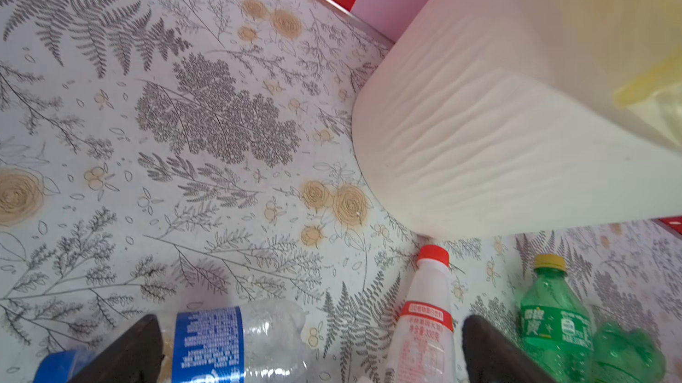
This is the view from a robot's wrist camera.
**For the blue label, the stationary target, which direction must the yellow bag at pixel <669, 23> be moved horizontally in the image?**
left

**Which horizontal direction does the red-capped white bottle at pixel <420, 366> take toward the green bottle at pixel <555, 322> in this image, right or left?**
right

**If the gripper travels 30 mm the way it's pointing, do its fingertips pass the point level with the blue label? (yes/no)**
no

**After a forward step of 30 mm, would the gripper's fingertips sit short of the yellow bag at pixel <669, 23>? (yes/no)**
yes

